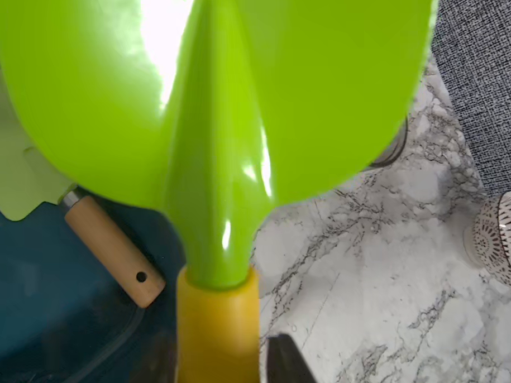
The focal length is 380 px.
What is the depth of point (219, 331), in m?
0.081
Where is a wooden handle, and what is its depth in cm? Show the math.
Pixel: (123, 260)
Endpoints: (74, 204), (155, 297)
Span in pixels = sqrt((155 - 74)^2 + (297 - 204)^2) = 123 px
True span: about 7.8 cm
Distance = focal length * true span / span in pixels = 380 * 7.8 / 123 = 24.1 cm
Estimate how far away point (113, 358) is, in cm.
24.3
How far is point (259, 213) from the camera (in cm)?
8.3
